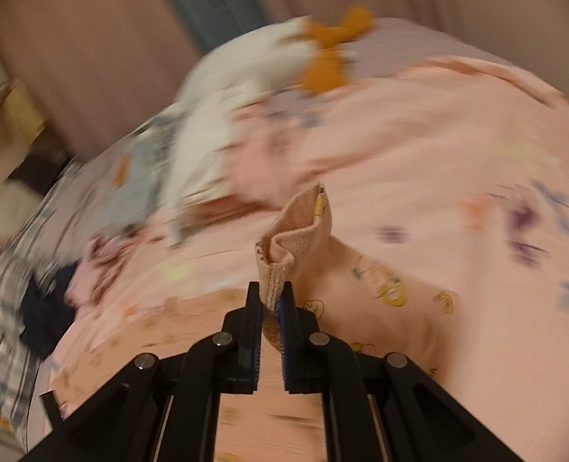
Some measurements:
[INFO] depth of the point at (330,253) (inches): 6.2
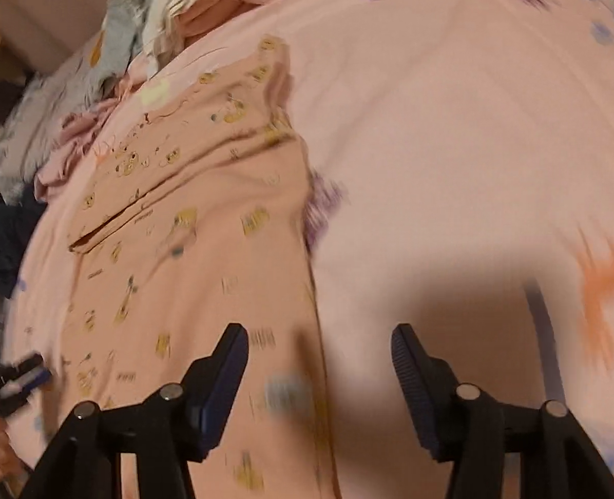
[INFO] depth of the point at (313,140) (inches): 8.5
